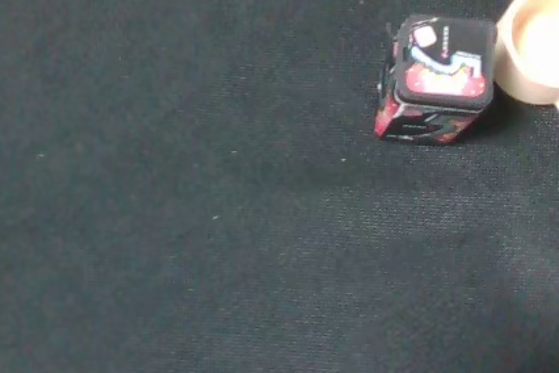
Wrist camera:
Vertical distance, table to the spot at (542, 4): 17 millimetres.
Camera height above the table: 420 millimetres.
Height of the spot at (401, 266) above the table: 0 millimetres.
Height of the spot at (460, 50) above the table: 75 millimetres.
